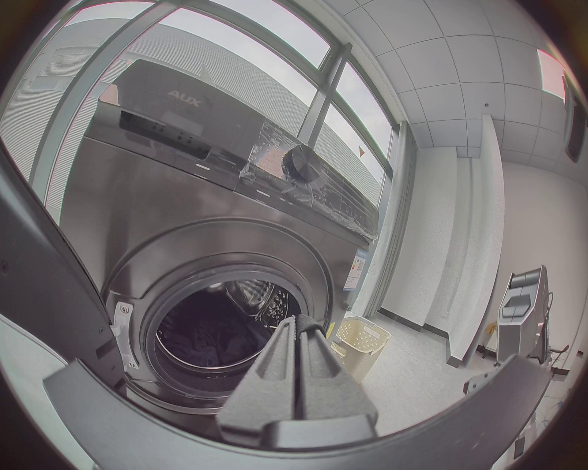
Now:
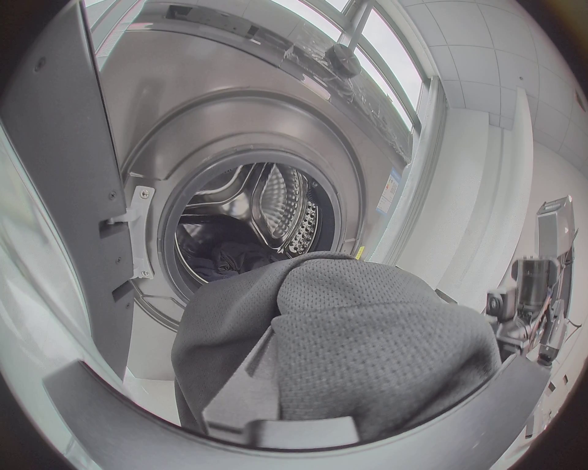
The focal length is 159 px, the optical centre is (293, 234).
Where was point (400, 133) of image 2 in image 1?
[364, 214]
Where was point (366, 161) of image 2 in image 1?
[328, 253]
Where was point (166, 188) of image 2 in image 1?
[142, 305]
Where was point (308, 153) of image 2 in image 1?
[268, 263]
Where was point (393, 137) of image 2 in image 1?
[356, 223]
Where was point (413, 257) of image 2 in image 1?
[397, 297]
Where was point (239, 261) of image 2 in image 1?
[215, 337]
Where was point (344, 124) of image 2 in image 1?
[303, 229]
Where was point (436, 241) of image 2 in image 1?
[418, 279]
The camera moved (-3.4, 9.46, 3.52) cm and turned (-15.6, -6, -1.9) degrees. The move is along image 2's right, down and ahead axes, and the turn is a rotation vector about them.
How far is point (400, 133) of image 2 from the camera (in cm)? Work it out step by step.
Match in image 1: (364, 214)
Lens distortion: too large to triangulate
Depth by eye ≈ 27.5 cm
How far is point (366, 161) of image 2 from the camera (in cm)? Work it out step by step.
Match in image 1: (328, 253)
Lens distortion: too large to triangulate
Depth by eye ≈ 26.4 cm
